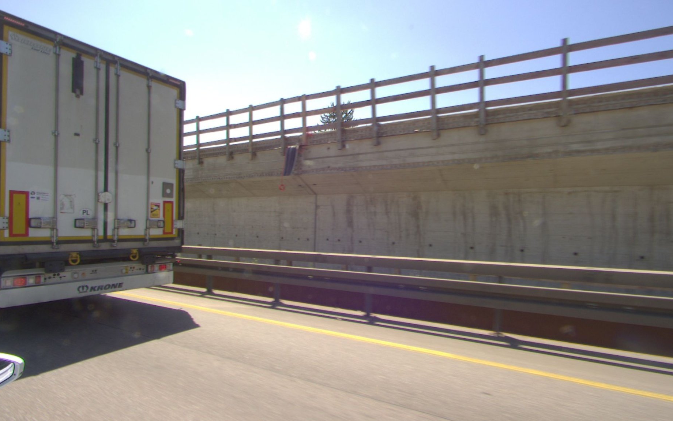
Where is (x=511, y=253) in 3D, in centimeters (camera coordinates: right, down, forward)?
(441, 105, 897)

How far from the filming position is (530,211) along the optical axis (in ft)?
28.7

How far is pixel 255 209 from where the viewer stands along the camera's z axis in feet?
44.4

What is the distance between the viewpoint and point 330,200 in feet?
38.6

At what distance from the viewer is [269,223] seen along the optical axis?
1318cm

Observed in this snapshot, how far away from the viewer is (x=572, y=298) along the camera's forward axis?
319 inches

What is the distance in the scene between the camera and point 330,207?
1178cm

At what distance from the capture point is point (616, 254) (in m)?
7.85

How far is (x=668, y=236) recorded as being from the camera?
7.41 meters

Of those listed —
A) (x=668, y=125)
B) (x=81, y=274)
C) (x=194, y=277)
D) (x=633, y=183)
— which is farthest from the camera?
(x=194, y=277)

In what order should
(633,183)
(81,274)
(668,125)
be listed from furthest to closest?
(633,183) > (668,125) > (81,274)

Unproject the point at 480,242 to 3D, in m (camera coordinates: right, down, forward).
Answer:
(3.76, 0.81, 9.35)

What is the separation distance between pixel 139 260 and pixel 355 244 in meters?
6.54

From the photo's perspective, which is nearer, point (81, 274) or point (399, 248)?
point (81, 274)

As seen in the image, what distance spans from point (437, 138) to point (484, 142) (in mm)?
1064

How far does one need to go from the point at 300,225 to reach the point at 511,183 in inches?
265

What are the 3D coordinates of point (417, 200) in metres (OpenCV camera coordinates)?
(2.31, -0.26, 10.23)

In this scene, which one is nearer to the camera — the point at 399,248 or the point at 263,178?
the point at 399,248

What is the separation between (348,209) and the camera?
1140cm

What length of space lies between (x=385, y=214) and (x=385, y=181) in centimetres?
108

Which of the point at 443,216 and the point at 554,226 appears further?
the point at 443,216

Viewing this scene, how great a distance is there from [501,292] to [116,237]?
8.50 m

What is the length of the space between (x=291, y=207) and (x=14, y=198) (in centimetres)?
865
